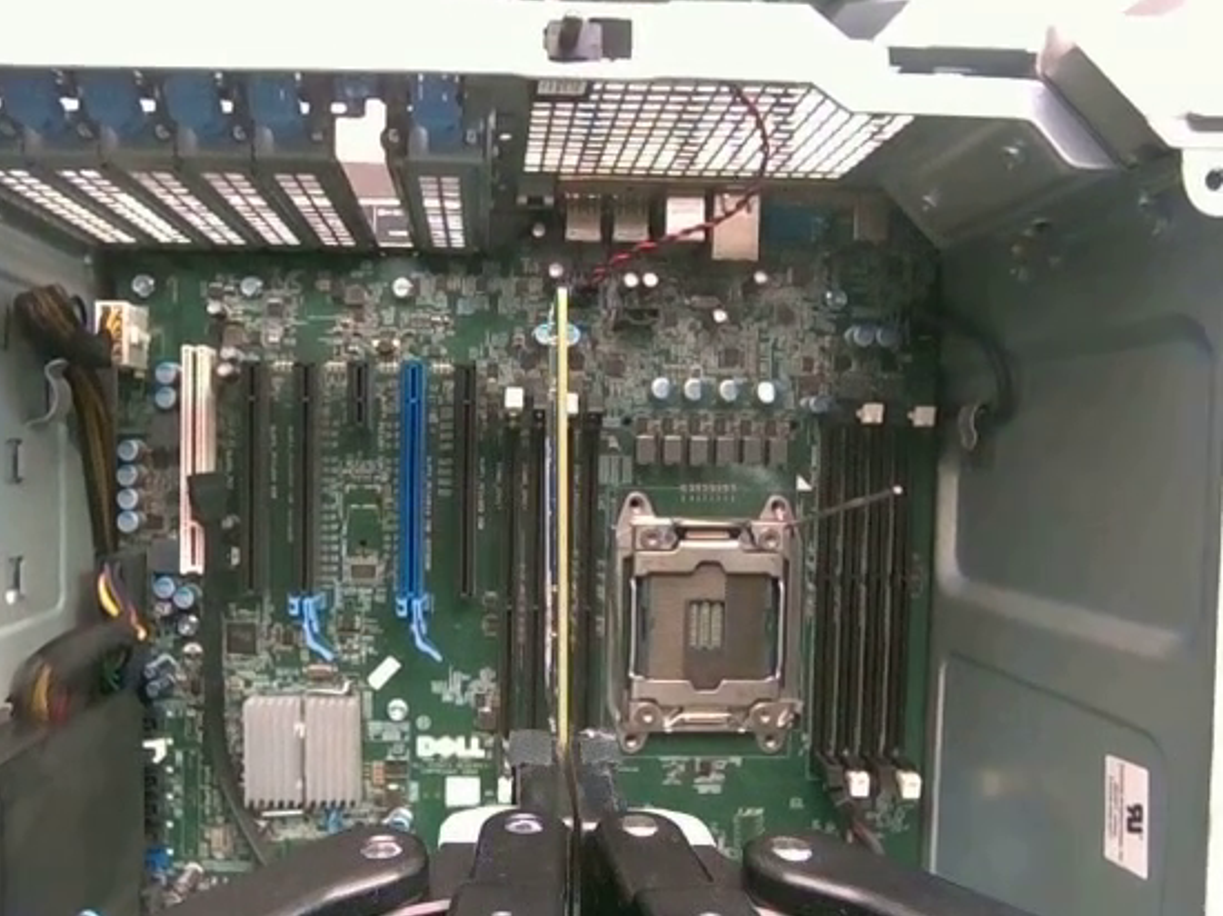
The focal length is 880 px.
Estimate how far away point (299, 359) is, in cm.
34.0
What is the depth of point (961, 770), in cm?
32.9
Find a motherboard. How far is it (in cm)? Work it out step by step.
Position in the image: (341, 503)
Edges: (149, 571), (929, 525)
Apparent size = √((929 - 149)² + (571 - 525)²) = 781 px
Real size ≈ 30.8 cm
Distance from the camera = focal length · real size / apparent size = 880 · 30.8 / 781 = 34.7 cm
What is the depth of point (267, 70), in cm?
19.0
